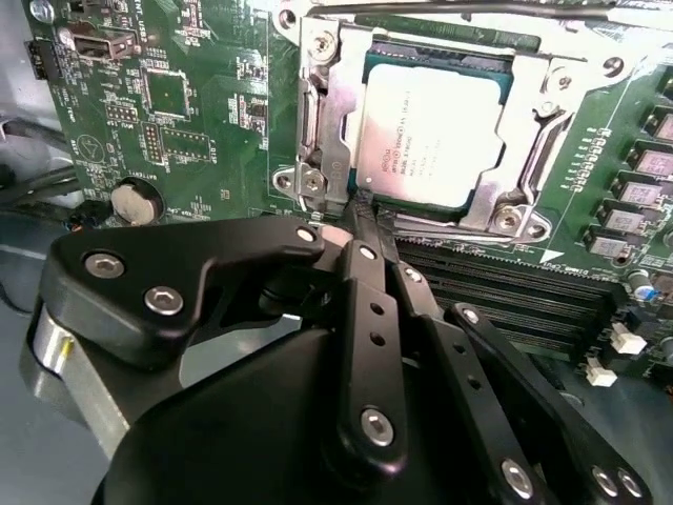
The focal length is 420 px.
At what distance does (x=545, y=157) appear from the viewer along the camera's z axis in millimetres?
129

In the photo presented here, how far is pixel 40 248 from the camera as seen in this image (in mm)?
214

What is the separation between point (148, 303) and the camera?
0.068 meters

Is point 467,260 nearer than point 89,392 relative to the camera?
No

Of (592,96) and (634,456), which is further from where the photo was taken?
(634,456)

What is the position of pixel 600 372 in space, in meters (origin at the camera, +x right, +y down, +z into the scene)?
(0.102, 0.047, 0.158)

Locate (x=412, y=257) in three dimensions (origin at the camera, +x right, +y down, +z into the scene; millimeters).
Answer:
(31, 3, 165)

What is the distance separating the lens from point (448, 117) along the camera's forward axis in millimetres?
125

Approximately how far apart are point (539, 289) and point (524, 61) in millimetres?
87

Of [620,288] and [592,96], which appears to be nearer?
[592,96]

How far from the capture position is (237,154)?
0.158 m

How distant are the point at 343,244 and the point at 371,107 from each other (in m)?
0.043

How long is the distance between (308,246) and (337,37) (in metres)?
0.064

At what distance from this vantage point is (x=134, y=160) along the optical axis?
0.171 metres

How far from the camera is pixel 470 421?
2.83 inches

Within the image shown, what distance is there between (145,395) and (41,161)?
0.630ft

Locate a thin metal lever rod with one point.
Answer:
[452,9]

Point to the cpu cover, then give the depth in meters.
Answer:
(318, 117), 0.137 meters

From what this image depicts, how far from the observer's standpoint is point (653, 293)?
0.471 ft
